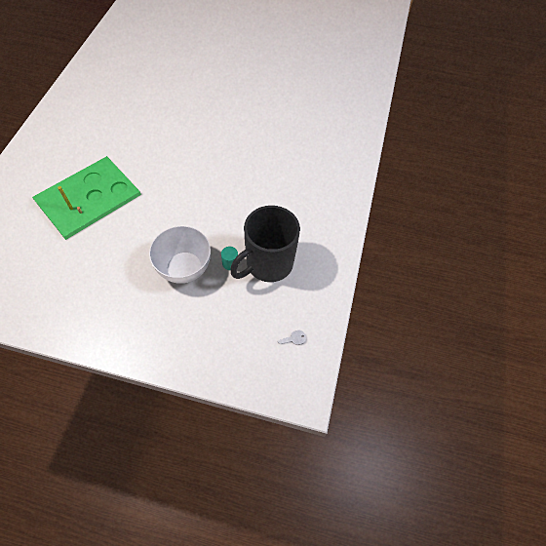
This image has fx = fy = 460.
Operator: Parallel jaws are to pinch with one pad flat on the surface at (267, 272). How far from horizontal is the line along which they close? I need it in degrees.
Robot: roughly 2°
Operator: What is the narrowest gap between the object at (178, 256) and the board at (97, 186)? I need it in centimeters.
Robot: roughly 13.1 centimeters
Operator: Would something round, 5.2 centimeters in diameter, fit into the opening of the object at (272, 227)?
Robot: yes
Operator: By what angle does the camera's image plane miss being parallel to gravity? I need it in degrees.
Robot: roughly 61°
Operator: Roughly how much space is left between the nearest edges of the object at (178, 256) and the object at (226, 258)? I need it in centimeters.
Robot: roughly 1.8 centimeters
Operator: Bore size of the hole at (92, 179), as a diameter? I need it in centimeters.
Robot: roughly 3.2 centimeters
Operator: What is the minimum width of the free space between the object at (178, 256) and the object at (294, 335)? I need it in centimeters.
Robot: roughly 15.9 centimeters
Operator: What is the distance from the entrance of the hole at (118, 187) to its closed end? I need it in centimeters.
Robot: roughly 0.5 centimeters
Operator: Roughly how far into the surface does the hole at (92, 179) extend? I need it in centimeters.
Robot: roughly 0.3 centimeters
